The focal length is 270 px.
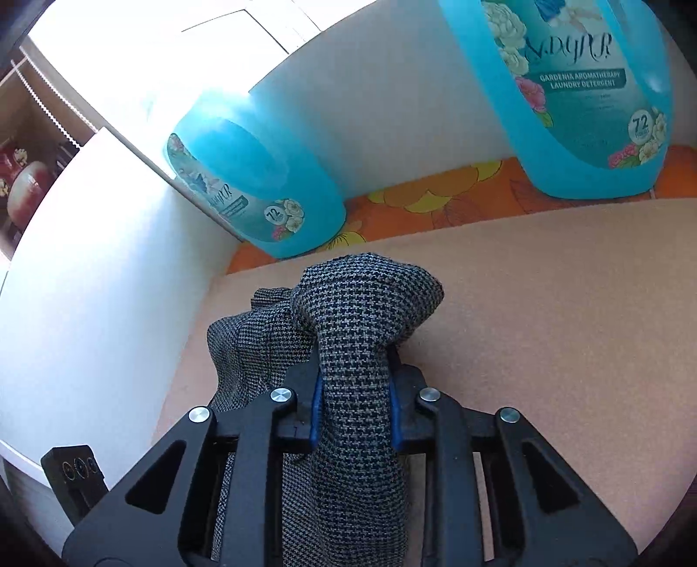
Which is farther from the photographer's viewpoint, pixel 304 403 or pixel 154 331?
pixel 154 331

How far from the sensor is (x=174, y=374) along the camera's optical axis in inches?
14.43

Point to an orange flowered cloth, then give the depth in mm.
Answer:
(435, 201), 227 mm

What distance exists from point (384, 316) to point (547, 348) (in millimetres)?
95

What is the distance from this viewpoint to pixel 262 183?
0.231 meters

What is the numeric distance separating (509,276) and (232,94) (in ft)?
0.898

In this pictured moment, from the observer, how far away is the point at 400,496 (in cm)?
7.3

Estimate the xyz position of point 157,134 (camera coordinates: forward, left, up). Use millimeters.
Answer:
(366, 367, 274)

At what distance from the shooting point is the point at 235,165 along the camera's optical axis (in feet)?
0.704

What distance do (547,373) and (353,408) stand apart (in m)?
0.101

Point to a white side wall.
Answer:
(87, 284)

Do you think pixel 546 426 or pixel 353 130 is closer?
pixel 546 426

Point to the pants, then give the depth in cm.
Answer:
(361, 314), 9.5 cm

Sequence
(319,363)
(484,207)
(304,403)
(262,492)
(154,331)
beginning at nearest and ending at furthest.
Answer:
(262,492) → (304,403) → (319,363) → (484,207) → (154,331)

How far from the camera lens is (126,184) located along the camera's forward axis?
0.338 metres

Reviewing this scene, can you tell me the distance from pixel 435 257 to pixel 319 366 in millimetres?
134

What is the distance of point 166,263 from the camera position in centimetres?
40.6

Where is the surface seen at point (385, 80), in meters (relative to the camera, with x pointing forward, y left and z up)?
(0.150, -0.026, 0.137)

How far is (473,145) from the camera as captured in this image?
17.2 cm

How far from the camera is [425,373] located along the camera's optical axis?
0.481ft
